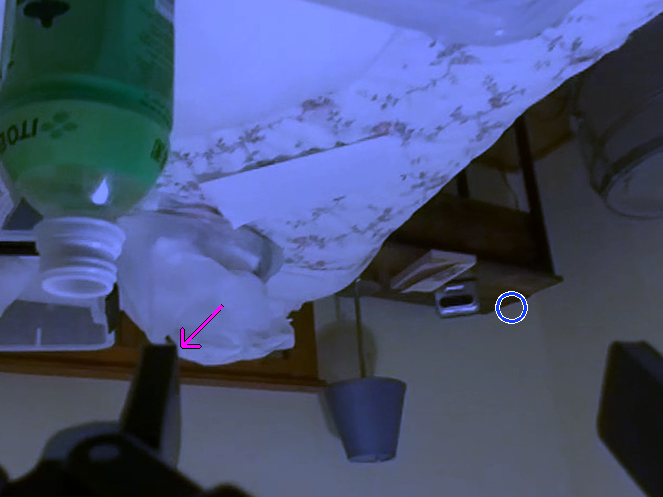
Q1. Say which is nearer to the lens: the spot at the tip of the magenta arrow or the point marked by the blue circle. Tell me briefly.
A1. Going with the spot at the tip of the magenta arrow.

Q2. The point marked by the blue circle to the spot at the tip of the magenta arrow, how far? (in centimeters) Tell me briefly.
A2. About 161cm, straight-line.

